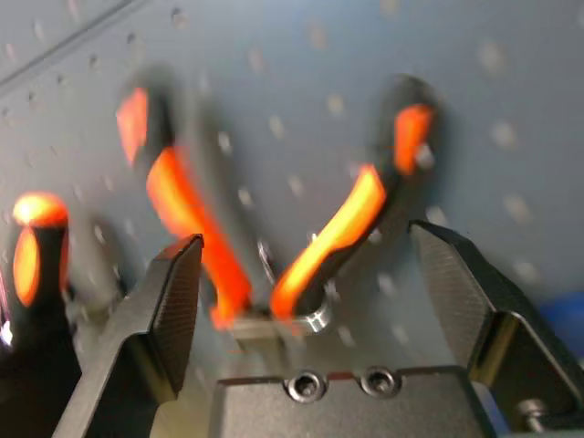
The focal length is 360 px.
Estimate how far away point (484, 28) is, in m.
0.13
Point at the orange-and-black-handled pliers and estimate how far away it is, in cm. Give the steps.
Location: (411, 104)
Endpoints: (291, 319), (429, 87)
Apparent size = sqrt((429 - 291)^2 + (319 - 87)^2) = 270 px
Physical size: about 11.3 cm
Distance from the camera = focal length * physical size / apparent size = 360 * 11.3 / 270 = 15.1 cm
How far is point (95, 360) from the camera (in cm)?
7.2
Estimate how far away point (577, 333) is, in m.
0.14
